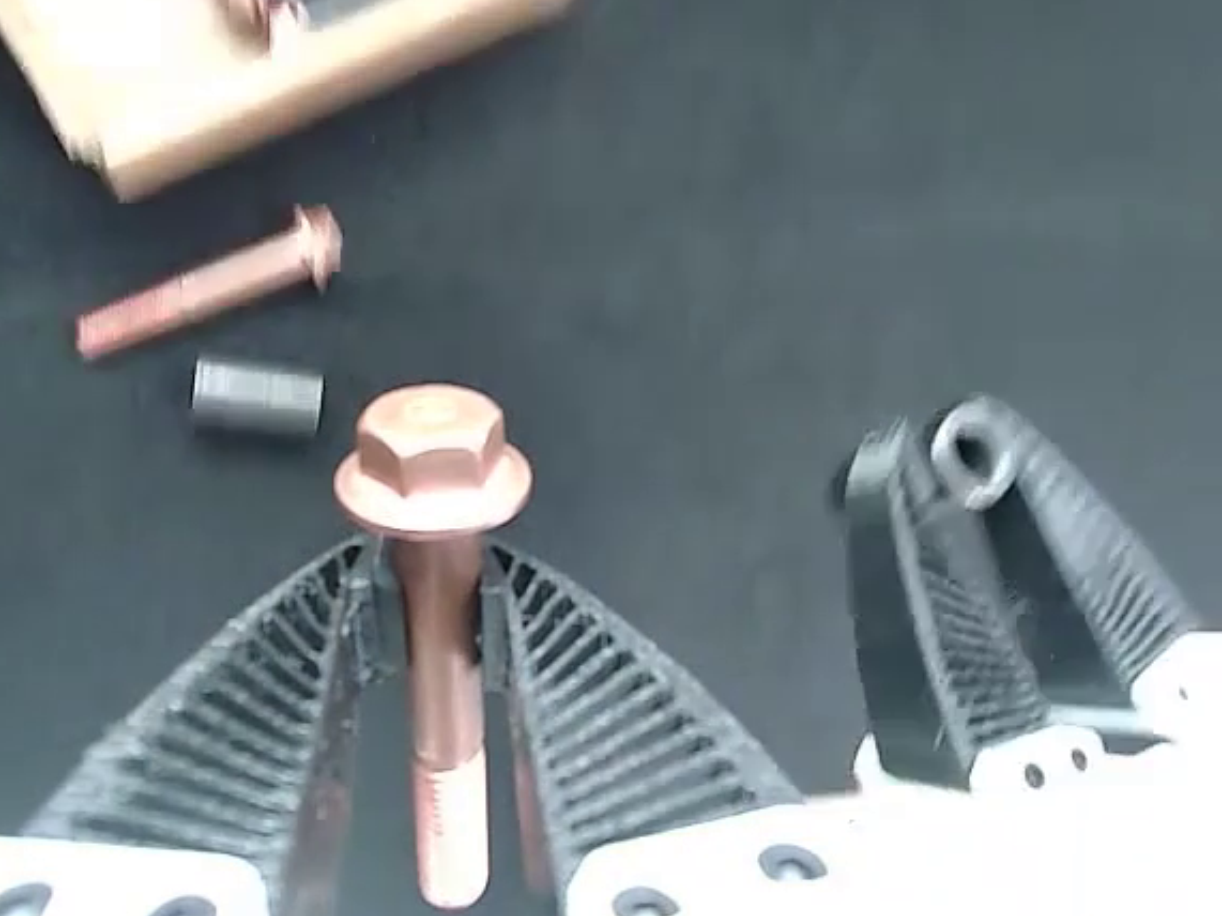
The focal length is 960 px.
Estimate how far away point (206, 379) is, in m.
0.28
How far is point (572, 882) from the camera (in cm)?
7.6
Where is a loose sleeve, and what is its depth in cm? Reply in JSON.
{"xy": [260, 399], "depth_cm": 28.3}
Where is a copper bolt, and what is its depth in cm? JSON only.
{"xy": [431, 658], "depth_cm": 13.0}
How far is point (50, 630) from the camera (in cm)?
26.8
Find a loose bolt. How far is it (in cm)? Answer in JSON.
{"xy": [206, 292], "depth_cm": 28.2}
